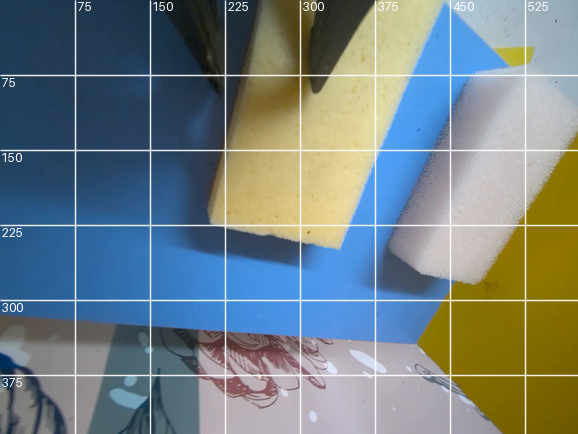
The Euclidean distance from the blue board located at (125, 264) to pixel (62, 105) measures 2.7in.
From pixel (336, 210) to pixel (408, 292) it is 4.9in.
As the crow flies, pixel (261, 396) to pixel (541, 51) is 21.5in.
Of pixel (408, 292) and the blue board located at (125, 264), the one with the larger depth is pixel (408, 292).
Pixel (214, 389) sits 9.4in from the camera.
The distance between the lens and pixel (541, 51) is 14.2in.
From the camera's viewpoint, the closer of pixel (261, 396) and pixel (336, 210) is pixel (336, 210).
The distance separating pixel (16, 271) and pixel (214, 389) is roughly 8.1in.
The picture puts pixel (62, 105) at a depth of 3.4in.
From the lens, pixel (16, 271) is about 3.8in away.
